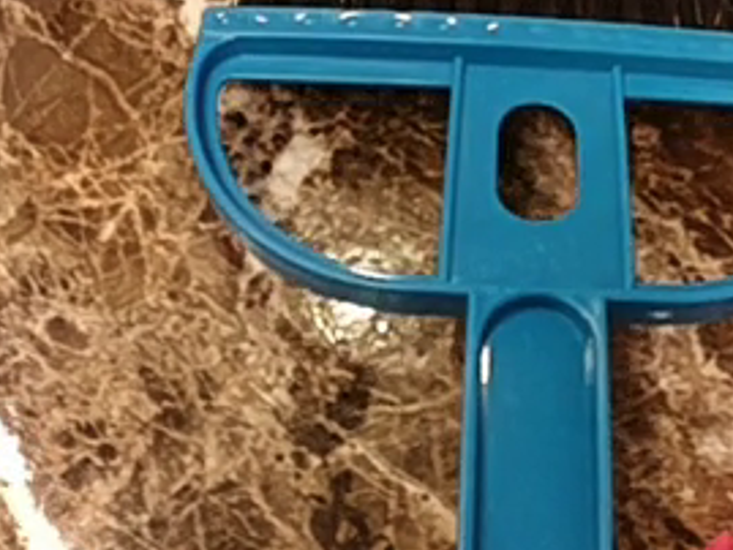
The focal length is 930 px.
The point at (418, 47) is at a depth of 13.9 cm.
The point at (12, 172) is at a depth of 15.7 cm.
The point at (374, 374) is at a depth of 13.7 cm.
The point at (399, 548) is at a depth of 12.5 cm.
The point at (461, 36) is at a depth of 13.7 cm.
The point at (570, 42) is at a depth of 13.5 cm.
